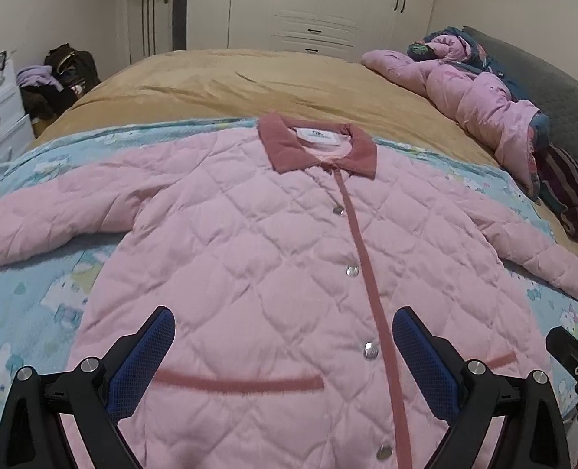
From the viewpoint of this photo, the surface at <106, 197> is 11 inches away.
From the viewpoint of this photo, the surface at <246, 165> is 16 inches away.
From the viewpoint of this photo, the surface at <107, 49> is 75 inches away.
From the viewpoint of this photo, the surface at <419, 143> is 26 inches away.
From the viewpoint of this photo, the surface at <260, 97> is 27 inches away.
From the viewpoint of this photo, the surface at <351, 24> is 76 inches away.
